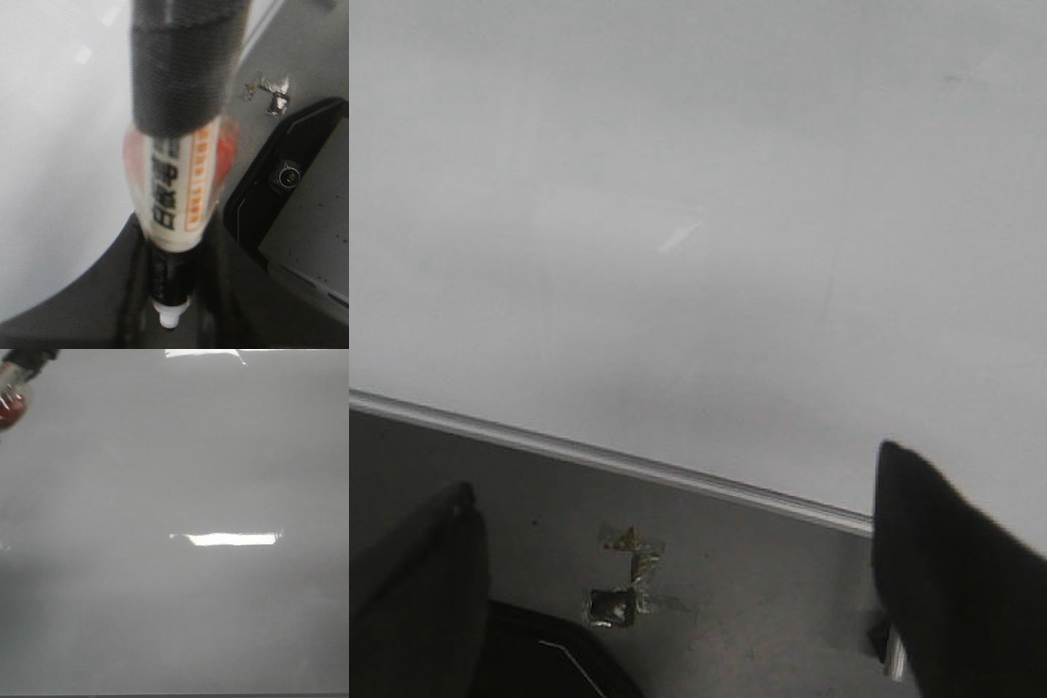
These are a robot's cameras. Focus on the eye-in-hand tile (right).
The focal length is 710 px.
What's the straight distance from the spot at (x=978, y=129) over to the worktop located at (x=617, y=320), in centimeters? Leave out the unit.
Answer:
17.4
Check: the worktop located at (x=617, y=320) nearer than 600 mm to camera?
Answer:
yes
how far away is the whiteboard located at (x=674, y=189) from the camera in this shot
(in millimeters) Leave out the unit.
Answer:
289
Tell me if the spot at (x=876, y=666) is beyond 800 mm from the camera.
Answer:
yes
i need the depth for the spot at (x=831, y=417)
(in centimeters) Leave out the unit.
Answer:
36.0
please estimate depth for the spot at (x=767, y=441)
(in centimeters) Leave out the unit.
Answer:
38.1
